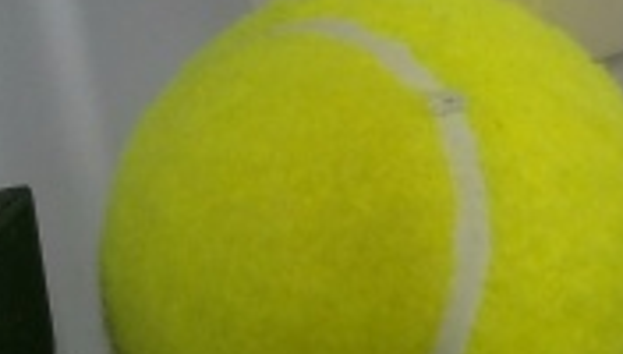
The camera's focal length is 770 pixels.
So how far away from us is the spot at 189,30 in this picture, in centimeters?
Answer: 16.1 cm
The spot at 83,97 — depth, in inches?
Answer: 6.1 in
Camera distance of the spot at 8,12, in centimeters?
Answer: 16.6 cm
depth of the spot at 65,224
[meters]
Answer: 0.142 m
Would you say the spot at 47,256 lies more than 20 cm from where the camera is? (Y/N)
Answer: N
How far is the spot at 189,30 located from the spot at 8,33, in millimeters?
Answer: 38 mm
